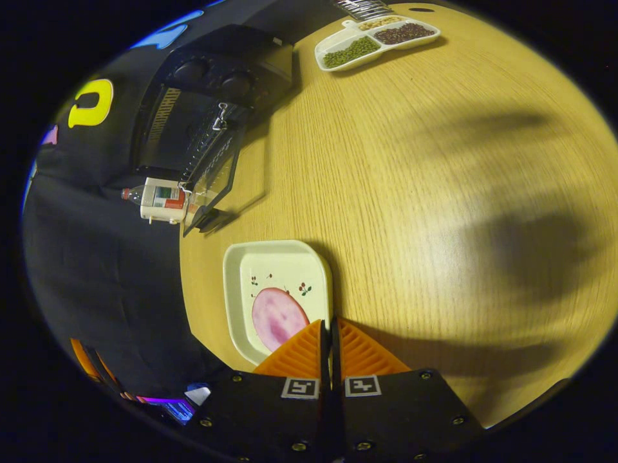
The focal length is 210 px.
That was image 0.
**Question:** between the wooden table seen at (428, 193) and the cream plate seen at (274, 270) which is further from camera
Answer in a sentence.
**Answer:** When the wooden table seen at (428, 193) and the cream plate seen at (274, 270) are compared by camera distance, the farther is the cream plate.

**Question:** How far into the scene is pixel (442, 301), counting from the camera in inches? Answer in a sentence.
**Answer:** The distance from the camera to pixel (442, 301) is 3.6 inches.

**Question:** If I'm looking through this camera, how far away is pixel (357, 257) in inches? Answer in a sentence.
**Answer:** The camera sees pixel (357, 257) at a depth of 5.4 inches.

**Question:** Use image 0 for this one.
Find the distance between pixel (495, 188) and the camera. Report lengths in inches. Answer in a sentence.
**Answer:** Pixel (495, 188) lies at roughly 2.9 inches from the camera.

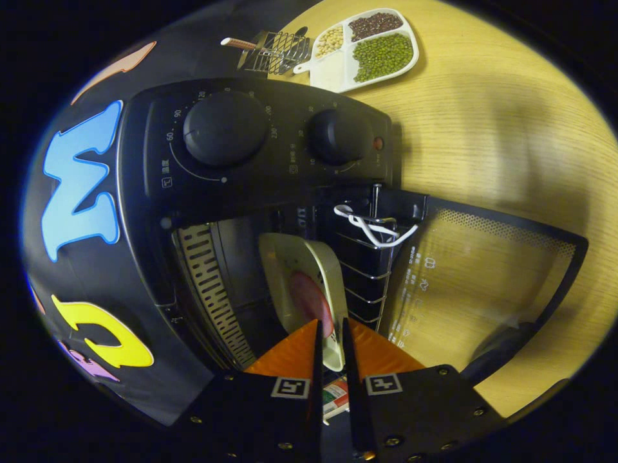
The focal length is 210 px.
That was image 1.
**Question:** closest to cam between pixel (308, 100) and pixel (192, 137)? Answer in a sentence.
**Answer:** Between pixel (192, 137) and pixel (308, 100), the nearer to the camera turns out to be pixel (192, 137).

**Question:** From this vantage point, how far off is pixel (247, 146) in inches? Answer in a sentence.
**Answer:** From the lens, pixel (247, 146) is about 2.9 inches away.

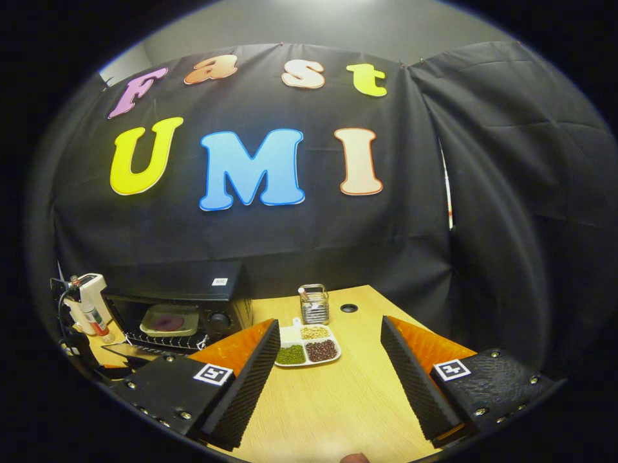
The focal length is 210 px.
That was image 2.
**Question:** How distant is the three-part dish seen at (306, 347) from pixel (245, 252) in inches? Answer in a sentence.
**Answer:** Pixel (245, 252) and the three-part dish seen at (306, 347) sit about 15.1 inches from each other.

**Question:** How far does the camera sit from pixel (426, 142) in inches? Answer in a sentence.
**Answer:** Looking through the camera, pixel (426, 142) is about 27.9 inches away.

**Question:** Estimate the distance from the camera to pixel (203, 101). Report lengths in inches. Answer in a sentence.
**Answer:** The distance from the camera to pixel (203, 101) comes out to 21.6 inches.

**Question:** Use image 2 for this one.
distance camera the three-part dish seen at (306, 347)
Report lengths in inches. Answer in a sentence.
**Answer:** Looking through the camera, the three-part dish seen at (306, 347) is about 14.9 inches away.

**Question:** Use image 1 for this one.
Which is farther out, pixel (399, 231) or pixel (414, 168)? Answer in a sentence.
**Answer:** Out of pixel (399, 231) and pixel (414, 168), the one further from the camera is pixel (414, 168).

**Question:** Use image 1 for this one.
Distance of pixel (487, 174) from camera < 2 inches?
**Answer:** No

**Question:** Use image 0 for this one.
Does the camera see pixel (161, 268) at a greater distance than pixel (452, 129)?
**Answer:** Yes

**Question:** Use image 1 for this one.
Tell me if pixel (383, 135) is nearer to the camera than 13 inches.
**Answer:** Yes

